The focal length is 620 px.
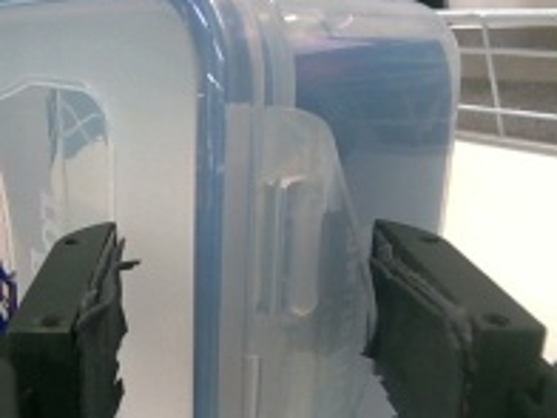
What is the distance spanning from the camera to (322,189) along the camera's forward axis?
0.297 ft

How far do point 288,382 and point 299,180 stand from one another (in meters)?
0.031

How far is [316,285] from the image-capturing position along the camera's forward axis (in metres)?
0.093

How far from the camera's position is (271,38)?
8.2 cm

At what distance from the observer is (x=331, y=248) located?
0.309ft

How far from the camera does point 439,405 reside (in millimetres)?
79

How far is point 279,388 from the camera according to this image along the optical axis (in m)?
0.093

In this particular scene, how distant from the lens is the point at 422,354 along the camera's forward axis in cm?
8.3

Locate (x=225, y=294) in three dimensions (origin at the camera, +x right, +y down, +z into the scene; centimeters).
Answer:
(-0.7, 1.2, 8.4)

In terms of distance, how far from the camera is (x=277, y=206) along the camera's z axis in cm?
8.6

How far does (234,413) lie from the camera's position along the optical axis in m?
0.089

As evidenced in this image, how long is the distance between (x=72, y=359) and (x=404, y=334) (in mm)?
45

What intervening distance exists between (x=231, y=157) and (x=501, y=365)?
4.0cm

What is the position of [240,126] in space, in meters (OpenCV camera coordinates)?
(-0.005, -0.011, 0.080)

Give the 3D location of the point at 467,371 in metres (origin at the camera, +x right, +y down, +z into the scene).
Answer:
(0.021, 0.019, 0.074)
